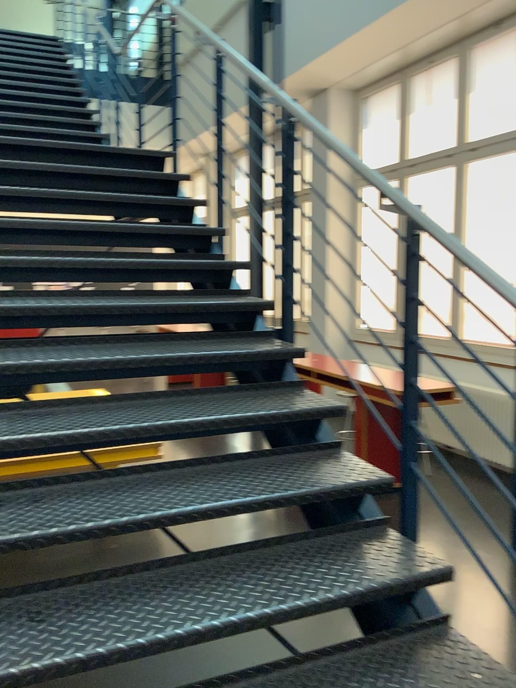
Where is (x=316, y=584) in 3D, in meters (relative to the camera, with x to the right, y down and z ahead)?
(0.15, 0.63, 1.67)

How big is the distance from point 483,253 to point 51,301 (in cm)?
270

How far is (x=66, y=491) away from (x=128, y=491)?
167 millimetres

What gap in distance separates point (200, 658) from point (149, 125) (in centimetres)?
329

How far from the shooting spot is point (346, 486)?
1976 millimetres

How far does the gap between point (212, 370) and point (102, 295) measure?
1.97 ft

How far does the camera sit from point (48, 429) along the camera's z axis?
196 centimetres

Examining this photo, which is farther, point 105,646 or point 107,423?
point 107,423

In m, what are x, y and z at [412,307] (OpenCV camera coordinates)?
(0.48, -0.11, 1.96)

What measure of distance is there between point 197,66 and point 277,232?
5.51 feet

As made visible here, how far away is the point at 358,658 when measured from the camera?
161 cm

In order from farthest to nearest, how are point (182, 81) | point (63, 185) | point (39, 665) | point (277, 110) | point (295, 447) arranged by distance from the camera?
point (182, 81) > point (63, 185) > point (277, 110) > point (295, 447) > point (39, 665)

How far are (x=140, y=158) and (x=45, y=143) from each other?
1.94 ft

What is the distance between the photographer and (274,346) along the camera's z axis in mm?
2469

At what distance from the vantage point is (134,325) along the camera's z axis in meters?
2.47

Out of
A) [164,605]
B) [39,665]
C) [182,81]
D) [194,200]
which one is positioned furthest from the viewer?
[182,81]

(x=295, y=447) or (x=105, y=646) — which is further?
(x=295, y=447)

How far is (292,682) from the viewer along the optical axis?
1.53 meters

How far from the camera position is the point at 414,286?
197cm

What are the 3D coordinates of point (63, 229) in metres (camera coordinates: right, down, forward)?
(-0.96, -0.57, 3.15)

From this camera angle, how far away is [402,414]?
6.64 ft

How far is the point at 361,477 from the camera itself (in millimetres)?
2046
